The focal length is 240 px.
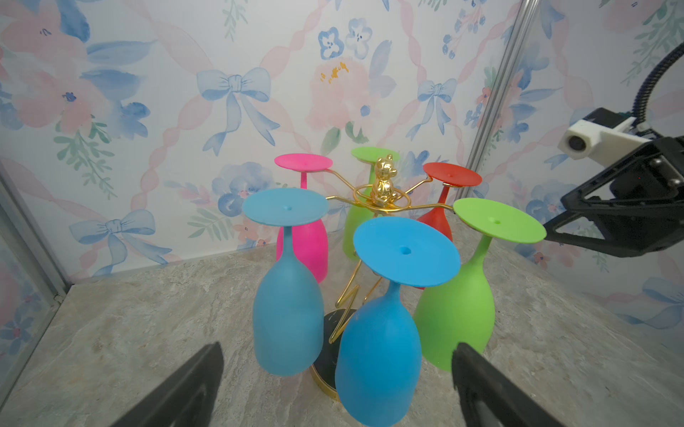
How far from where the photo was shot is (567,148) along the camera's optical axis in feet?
0.975

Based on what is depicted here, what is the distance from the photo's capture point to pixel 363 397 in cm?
20.6

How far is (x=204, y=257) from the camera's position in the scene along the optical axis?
2.065ft

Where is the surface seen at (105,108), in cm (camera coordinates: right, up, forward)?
(-41.6, 18.9, 43.3)

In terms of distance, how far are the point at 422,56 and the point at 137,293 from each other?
863mm

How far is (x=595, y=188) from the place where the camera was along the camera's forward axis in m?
0.226

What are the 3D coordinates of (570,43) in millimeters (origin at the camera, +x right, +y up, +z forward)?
(612, 430, 626)

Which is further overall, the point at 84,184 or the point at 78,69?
the point at 84,184

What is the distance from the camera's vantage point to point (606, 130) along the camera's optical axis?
0.852ft

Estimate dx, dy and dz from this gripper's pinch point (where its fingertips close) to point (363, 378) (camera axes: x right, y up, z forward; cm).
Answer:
(2.3, -7.4, 10.6)

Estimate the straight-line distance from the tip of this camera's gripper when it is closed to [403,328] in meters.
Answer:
0.125

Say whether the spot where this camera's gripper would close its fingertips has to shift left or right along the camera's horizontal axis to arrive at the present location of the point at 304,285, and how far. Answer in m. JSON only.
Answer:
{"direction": "left", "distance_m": 0.032}

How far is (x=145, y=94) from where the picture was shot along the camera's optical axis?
44.8 centimetres

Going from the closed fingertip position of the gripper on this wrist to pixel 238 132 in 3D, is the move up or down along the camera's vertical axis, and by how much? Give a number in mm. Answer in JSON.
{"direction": "up", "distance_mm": 236}

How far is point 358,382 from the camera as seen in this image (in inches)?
8.04

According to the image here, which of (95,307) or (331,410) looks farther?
(95,307)

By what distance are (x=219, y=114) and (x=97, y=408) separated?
499 millimetres

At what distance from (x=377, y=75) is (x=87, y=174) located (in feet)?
2.175

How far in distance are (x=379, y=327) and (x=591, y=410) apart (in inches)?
18.57

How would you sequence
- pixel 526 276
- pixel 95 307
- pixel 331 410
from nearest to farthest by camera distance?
pixel 331 410 → pixel 95 307 → pixel 526 276

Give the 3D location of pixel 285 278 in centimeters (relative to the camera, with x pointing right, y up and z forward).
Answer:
(-5.0, -5.4, 23.5)

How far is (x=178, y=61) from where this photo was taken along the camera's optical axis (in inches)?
17.65

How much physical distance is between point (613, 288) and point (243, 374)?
893mm

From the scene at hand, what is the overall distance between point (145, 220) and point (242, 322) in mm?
318

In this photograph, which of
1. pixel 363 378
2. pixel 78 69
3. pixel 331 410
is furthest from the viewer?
pixel 78 69

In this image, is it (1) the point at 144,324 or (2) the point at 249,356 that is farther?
(1) the point at 144,324

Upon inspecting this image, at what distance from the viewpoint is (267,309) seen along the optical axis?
235 mm
